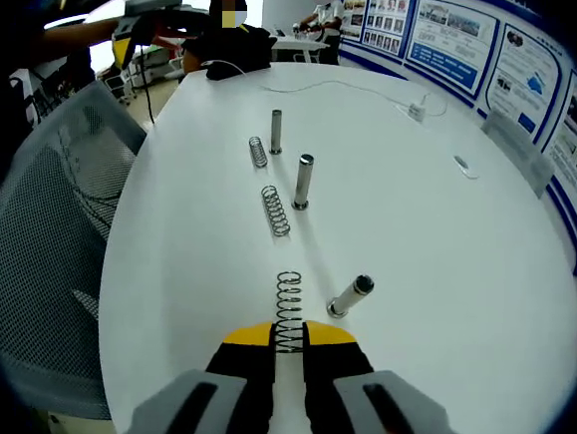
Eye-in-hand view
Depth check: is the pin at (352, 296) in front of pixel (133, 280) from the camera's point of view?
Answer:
Yes
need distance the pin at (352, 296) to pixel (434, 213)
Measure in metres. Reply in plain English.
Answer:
Straight line: 0.195 m.
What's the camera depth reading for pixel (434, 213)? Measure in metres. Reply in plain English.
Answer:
Roughly 0.223 m from the viewpoint.
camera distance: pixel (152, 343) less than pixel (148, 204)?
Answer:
Yes
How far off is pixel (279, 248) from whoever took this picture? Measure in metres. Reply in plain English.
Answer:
Maybe 0.181 m.
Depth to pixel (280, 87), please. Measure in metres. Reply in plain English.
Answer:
Its depth is about 0.451 m.
